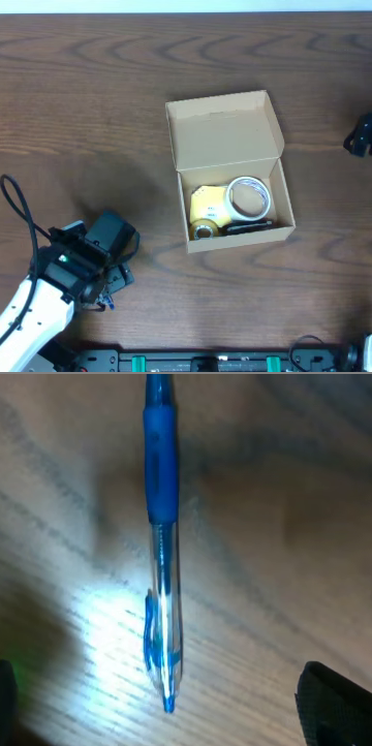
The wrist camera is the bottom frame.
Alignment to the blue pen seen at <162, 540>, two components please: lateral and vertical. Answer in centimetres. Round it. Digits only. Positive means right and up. [+0, +2]
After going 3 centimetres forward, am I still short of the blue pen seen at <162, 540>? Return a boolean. true
